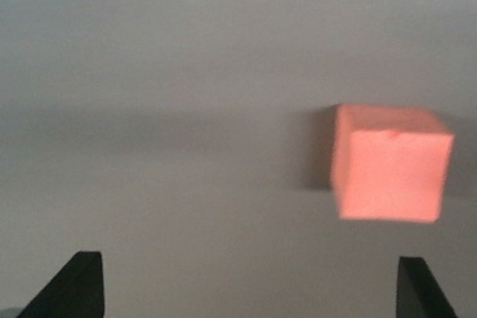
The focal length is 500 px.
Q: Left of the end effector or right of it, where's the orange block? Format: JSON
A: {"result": "right"}
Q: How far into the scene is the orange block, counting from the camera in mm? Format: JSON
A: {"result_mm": 307}
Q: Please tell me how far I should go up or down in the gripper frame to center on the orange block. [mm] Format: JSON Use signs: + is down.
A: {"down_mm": -16}
